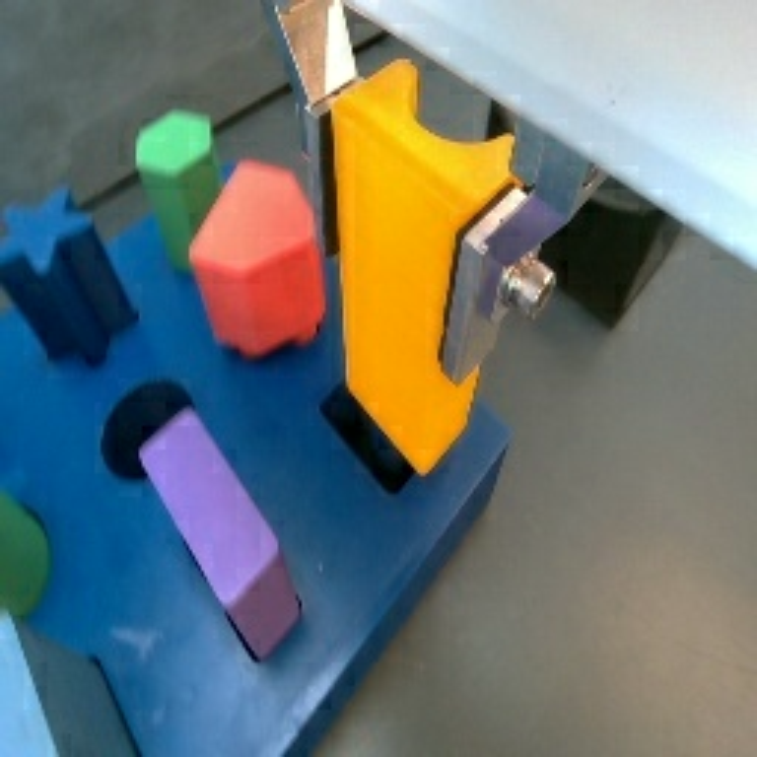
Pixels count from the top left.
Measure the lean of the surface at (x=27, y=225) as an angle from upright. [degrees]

90°

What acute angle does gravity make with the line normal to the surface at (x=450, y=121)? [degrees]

0°

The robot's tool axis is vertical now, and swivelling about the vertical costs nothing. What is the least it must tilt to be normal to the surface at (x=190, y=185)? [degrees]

89°

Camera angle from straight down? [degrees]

37°

